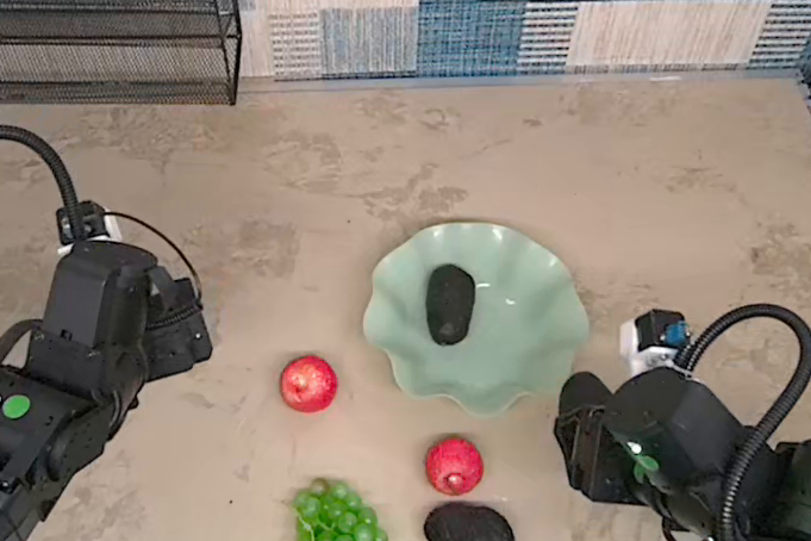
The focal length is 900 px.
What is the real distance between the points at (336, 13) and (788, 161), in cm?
61.2
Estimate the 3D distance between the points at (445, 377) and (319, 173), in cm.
31.9
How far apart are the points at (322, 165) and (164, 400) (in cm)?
35.7
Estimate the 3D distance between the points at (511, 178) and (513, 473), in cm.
39.1
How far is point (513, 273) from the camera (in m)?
1.005
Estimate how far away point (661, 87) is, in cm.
123.6
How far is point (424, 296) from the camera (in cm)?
99.1
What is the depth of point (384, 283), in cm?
98.0
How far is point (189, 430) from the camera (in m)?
0.934
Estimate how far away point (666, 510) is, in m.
0.633
